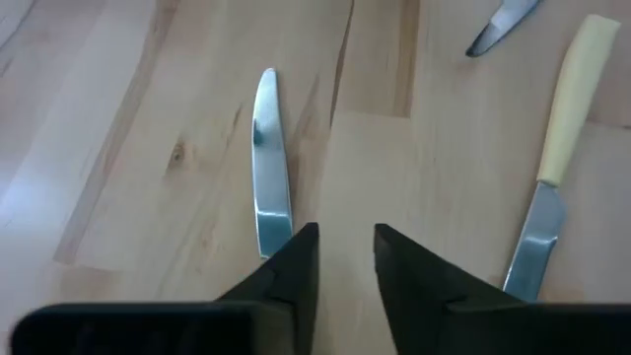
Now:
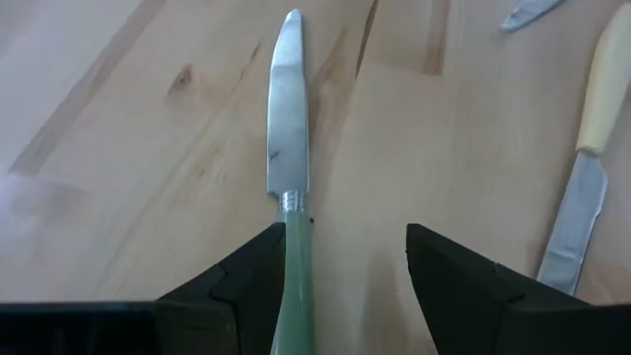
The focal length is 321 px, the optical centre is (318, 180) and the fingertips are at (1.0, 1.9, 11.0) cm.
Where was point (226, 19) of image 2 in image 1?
[207, 85]
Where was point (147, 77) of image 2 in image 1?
[147, 157]
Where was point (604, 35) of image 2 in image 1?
[570, 50]
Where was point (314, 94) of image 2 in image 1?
[292, 153]
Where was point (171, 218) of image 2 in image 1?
[185, 288]
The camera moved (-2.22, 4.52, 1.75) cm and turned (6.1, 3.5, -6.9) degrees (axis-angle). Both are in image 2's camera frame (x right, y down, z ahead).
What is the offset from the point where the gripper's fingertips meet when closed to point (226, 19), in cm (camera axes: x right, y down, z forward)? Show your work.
In image 1: (207, 85)
Lens distortion: small
Without the rotation = (207, 85) rotated by (-6.1, -3.5, 6.9) degrees = (198, 106)
Parallax in y = 106 - 19 = 87 px
Pixels from centre = 106 - 180 = -74 px
Depth = (focal length * move down - pixels from centre * move ahead) / parallax = (321 * 4.52 - (-74) * 1.75) / 87 = (1450.92 - (-129.5)) / 87 = 1580.42 / 87 = 18.2 cm
Right of the camera = (x - centre x) * depth / focal length = (226 - 318) * 18.2 / 321 = -5.2 cm
Down from the camera = (y - centre y) * depth / focal length = (19 - 180) * 18.2 / 321 = -9.1 cm
From the fingertips = (right, down, depth) - fingertips = (-5.2, -9.1, 18.2) - (1.0, 1.9, 11.0) = (-6.2, -11.0, 7.2) cm
Would closing now pinch that exact spot? no
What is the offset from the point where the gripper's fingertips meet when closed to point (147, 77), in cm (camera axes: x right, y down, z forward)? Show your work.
In image 1: (147, 157)
Lens distortion: small
Without the rotation = (147, 157) rotated by (-6.1, -3.5, 6.9) degrees = (124, 169)
Parallax in y = 169 - 77 = 92 px
Pixels from centre = 169 - 180 = -11 px
Depth = (focal length * move down - pixels from centre * move ahead) / parallax = (321 * 4.52 - (-11) * 1.75) / 92 = (1450.92 - (-19.25)) / 92 = 1470.17 / 92 = 16.0 cm
Right of the camera = (x - centre x) * depth / focal length = (147 - 318) * 16.0 / 321 = -8.5 cm
Down from the camera = (y - centre y) * depth / focal length = (77 - 180) * 16.0 / 321 = -5.1 cm
From the fingertips = (right, down, depth) - fingertips = (-8.5, -5.1, 16.0) - (1.0, 1.9, 11.0) = (-9.5, -7.0, 5.0) cm
Would closing now pinch that exact spot? no
